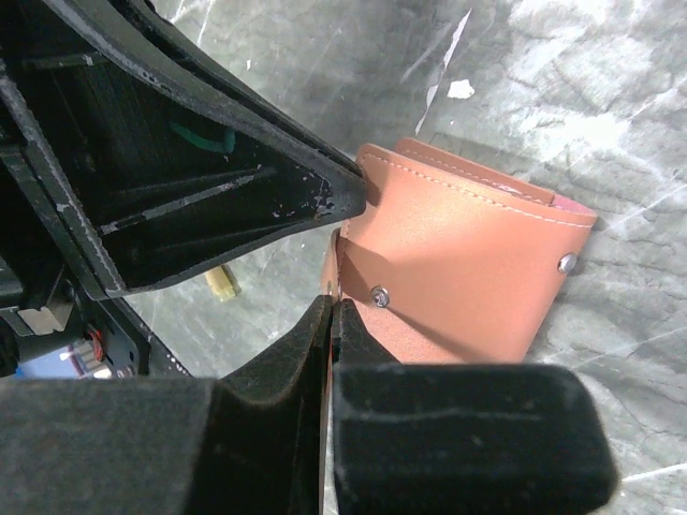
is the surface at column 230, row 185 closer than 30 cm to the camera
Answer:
Yes
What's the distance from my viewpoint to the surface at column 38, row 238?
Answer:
The camera is 10.7 cm from the surface at column 38, row 238.
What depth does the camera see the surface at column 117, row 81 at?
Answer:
It's 9.7 cm away.
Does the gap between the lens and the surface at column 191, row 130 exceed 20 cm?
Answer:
No
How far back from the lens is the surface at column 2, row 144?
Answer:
It's 8.7 cm away.
